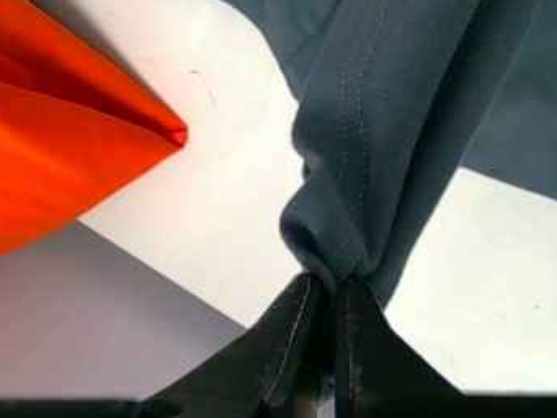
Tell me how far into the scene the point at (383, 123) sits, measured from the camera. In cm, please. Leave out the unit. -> 15.4
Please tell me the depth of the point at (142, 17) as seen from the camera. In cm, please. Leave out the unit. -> 35.8
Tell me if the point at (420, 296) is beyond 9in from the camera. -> yep
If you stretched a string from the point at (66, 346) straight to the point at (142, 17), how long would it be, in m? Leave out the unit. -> 0.257
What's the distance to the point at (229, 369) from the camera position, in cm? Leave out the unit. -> 9.0
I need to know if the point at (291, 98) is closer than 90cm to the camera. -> yep
